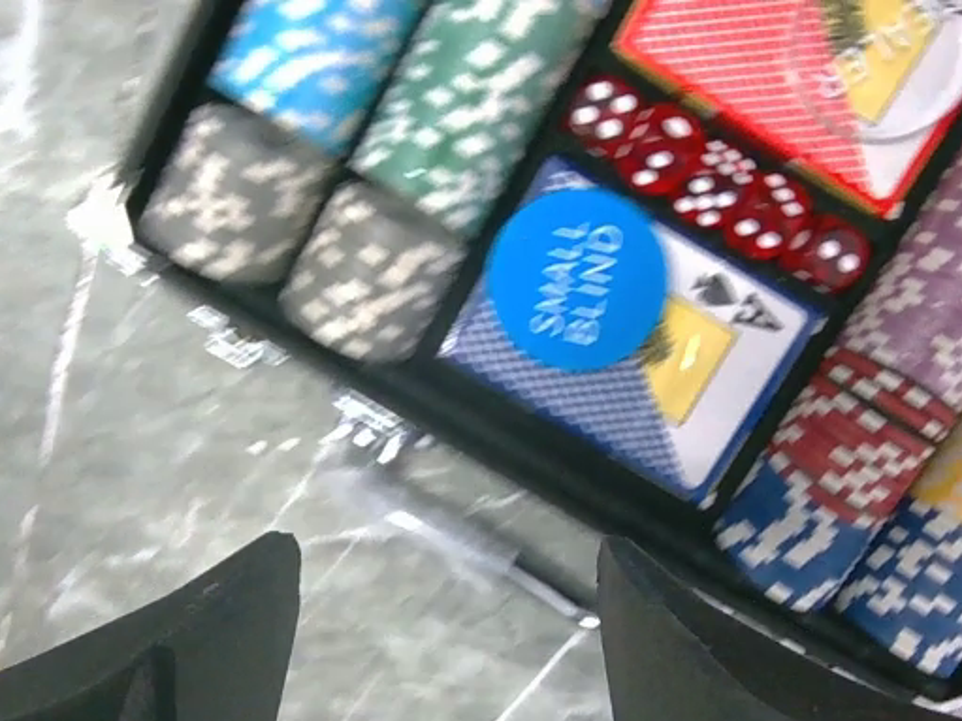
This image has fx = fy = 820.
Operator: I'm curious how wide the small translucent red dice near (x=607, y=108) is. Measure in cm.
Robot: 1.8 centimetres
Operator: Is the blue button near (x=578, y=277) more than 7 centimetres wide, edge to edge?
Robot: no
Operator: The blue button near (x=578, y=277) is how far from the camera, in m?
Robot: 0.227 metres
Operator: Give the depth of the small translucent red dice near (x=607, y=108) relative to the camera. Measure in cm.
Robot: 22.6 centimetres
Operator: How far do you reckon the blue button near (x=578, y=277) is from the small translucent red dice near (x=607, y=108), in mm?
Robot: 47 millimetres
